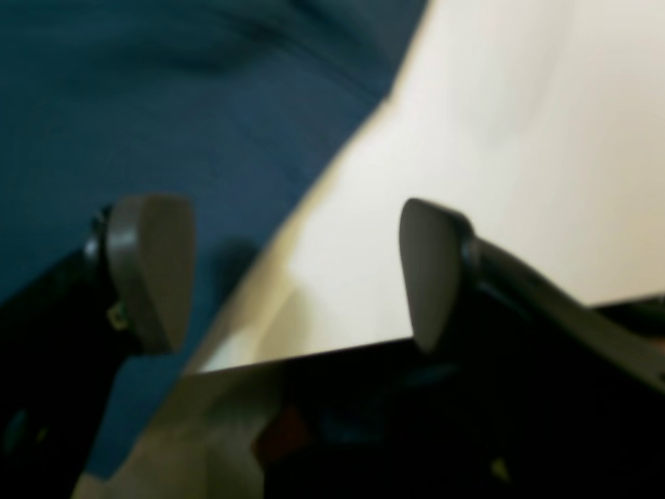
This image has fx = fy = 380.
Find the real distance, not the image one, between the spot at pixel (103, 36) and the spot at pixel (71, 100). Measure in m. Roughly 0.024 metres.
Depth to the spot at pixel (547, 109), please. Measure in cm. Roughly 20.6 centimetres.
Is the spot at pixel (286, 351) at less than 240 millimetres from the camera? Yes.
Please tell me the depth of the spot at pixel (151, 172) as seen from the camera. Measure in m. Roughly 0.132 metres.
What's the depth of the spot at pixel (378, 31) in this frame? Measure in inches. Roughly 6.4 inches.
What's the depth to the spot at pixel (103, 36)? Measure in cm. Roughly 12.1 centimetres.
